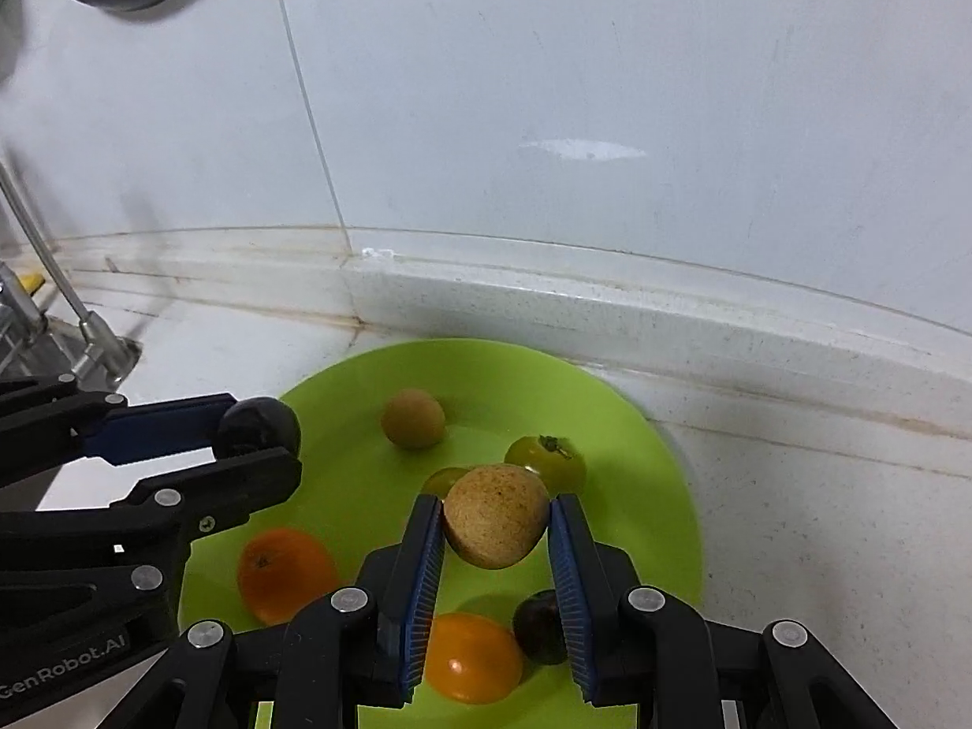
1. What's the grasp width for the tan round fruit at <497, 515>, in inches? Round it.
~1 inch
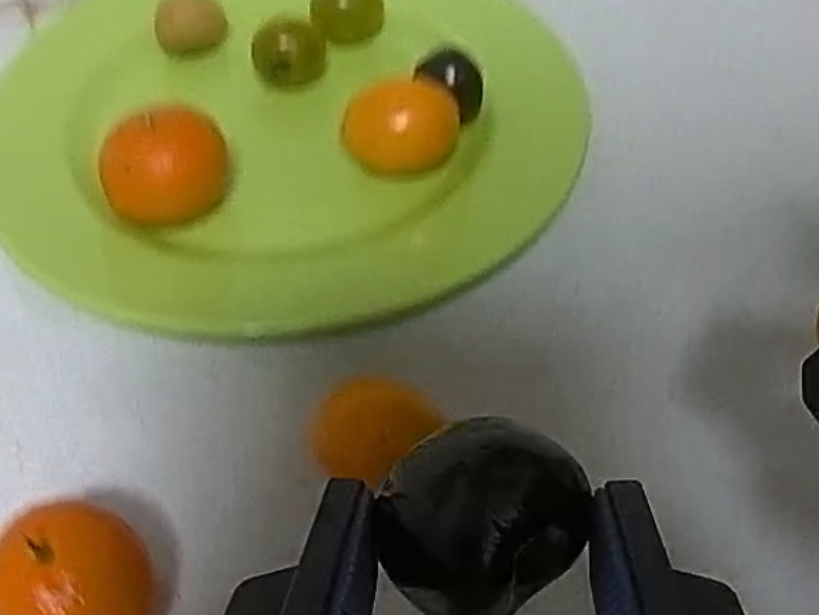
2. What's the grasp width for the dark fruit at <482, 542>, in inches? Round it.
~1 inch
